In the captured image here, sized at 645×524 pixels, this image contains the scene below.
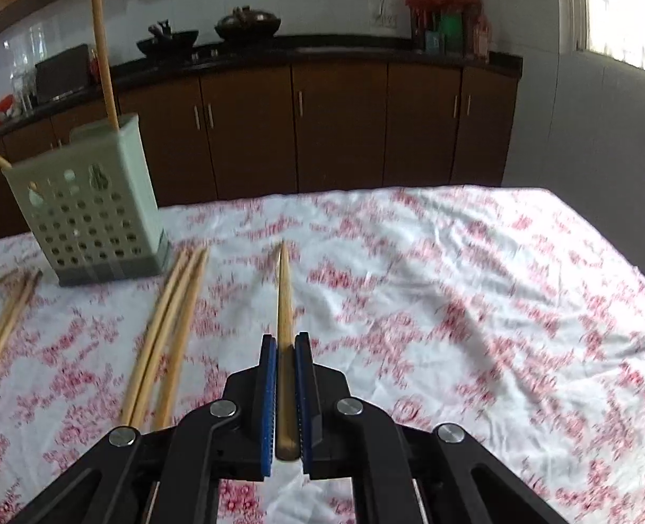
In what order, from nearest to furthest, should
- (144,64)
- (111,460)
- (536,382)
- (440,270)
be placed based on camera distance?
(111,460), (536,382), (440,270), (144,64)

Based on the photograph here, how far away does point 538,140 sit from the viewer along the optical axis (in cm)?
128.5

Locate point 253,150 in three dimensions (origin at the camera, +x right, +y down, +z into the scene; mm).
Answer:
(-295, -489, 1352)

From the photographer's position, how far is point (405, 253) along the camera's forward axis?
0.311 m

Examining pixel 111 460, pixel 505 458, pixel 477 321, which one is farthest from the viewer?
pixel 477 321

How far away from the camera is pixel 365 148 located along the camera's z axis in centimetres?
143.4

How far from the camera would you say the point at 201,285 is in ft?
0.902

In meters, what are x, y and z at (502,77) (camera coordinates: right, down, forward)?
(0.928, -0.909, 1.268)

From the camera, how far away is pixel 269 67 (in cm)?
114.2

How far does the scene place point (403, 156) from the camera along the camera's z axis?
58.38 inches

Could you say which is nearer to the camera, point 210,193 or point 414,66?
point 414,66

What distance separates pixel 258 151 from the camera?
136.0cm

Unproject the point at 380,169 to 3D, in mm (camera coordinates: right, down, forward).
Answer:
(281, -438, 1514)

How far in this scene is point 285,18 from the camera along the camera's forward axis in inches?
56.69

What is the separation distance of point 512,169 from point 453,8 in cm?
95.4

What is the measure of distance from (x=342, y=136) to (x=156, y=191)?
0.897 m

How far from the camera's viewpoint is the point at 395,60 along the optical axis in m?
1.194

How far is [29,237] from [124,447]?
0.481 meters

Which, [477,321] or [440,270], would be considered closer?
[477,321]

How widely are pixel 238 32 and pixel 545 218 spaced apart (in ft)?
4.683

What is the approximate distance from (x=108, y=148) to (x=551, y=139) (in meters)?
1.678

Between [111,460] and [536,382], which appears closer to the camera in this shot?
[111,460]

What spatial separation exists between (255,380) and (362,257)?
0.751 feet
